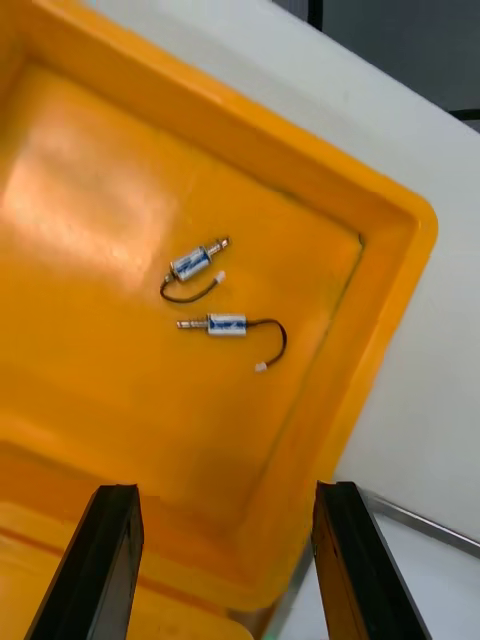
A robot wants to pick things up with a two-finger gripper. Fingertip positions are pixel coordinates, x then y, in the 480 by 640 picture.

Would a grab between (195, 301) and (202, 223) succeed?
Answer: Yes

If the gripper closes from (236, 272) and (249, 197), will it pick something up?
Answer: No

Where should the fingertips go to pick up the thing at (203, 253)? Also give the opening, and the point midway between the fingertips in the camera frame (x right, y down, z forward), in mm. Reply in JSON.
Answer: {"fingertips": [[189, 238], [214, 276]], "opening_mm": 36, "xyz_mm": [-22, -42, 312]}

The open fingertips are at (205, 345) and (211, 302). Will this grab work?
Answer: Yes

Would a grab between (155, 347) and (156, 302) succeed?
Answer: No

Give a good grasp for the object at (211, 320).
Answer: [[209, 346], [210, 302]]

